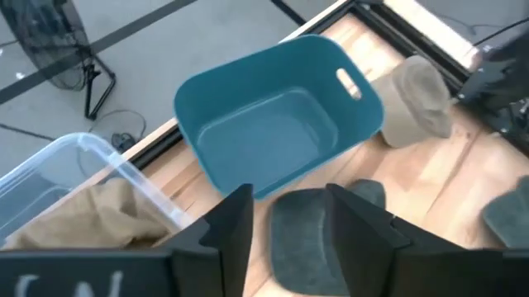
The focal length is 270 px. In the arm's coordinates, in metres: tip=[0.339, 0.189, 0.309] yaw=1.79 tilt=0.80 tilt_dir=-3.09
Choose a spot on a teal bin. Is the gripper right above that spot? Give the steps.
Teal bin: at (273, 135)
Going straight down, the gripper lands at: (238, 255)
Offset right in the image ≈ 0.052 m
Offset up in the image ≈ 0.195 m
Image right, in the arm's axes = (cos(yaw), sin(yaw)) = (cos(1.79), sin(1.79)) = (-0.217, 0.976)
Image up, in the arm's axes = (-sin(yaw), cos(yaw)) = (-0.976, -0.217)
Move = offset right × image right + offset up × image up = 0.052 × (-0.217, 0.976) + 0.195 × (-0.976, -0.217) = (-0.202, 0.008) m
Target = tip + move = (0.339, 0.189) + (-0.202, 0.008) = (0.137, 0.197) m
Length of the move = √((-0.202)² + 0.008²) = 0.202 m
Lined up (within 0.02 m)? 0.202 ≥ 0.02, so no
